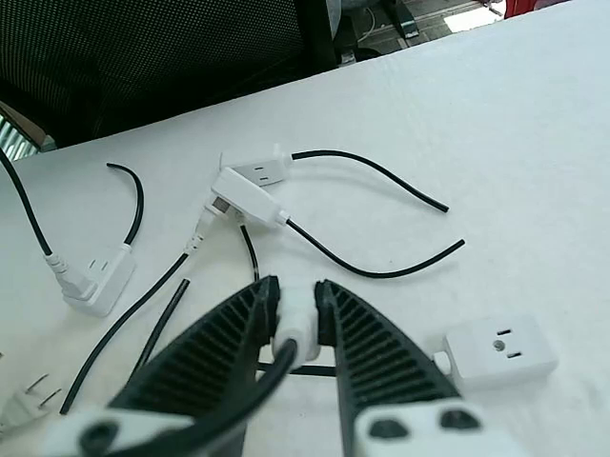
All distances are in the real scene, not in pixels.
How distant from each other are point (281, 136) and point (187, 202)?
9.8 centimetres

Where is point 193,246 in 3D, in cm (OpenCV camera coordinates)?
(-8.7, 1.3, 31.1)

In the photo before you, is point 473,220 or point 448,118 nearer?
point 473,220

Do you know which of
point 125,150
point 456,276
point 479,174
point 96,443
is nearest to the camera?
point 96,443

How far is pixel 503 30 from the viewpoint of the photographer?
385mm

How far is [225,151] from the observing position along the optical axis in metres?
0.35

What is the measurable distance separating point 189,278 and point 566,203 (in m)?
0.26

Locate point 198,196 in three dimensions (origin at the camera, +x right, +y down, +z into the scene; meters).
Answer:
(-0.095, -0.027, 0.356)

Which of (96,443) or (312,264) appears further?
(312,264)

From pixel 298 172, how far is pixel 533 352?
20.8 cm

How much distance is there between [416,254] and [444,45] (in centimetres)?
22.2

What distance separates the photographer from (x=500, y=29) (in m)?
0.39

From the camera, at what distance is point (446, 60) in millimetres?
381

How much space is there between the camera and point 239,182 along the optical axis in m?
0.29

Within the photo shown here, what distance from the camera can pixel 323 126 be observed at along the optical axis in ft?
1.22

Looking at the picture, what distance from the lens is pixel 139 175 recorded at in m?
0.39

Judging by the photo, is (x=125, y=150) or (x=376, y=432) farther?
(x=125, y=150)

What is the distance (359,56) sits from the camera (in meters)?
0.66

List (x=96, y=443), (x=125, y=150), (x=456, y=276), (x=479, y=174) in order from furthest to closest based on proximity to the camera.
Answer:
(x=125, y=150), (x=479, y=174), (x=456, y=276), (x=96, y=443)

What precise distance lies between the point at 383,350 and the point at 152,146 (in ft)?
1.21

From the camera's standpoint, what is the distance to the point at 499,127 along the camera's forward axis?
1.065 feet

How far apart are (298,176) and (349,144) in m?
0.05

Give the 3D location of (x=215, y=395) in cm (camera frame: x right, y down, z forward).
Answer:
(-2.0, 3.4, 8.7)
